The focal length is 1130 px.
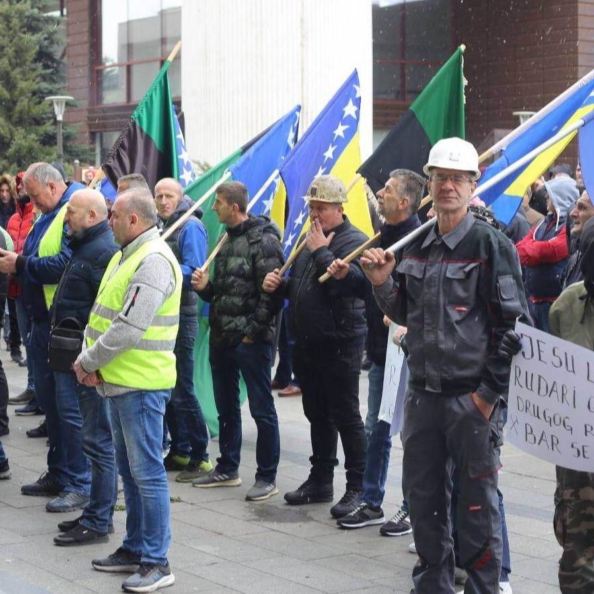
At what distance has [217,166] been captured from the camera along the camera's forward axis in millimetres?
9164

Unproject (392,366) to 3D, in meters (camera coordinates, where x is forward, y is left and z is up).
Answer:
(6.45, -0.54, -0.40)

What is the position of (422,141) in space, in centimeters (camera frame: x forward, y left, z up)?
(713, -79, 98)

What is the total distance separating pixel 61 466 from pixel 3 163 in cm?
2379

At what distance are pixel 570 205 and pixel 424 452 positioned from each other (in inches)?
171

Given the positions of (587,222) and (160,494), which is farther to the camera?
(160,494)

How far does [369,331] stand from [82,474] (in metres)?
2.08

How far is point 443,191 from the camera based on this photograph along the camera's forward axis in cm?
468

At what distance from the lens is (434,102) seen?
7145 mm

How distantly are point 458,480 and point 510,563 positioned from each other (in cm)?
117

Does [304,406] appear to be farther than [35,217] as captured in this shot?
No

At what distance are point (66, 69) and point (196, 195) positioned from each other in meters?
23.7

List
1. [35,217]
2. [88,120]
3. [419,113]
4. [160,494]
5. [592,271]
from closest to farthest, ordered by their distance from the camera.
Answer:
[592,271] → [160,494] → [419,113] → [35,217] → [88,120]

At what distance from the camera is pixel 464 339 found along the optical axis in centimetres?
456

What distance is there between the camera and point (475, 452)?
457 centimetres

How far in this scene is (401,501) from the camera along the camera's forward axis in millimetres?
7176

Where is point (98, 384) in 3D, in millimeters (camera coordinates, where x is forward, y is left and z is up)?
(5656, 993, -436)

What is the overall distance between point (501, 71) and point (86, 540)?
22529 millimetres

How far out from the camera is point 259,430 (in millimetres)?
7453

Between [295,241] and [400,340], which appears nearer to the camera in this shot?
[400,340]

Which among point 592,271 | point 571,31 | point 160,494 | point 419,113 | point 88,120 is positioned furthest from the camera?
point 88,120

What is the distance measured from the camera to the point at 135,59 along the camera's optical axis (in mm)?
28484

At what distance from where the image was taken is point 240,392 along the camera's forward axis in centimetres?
819
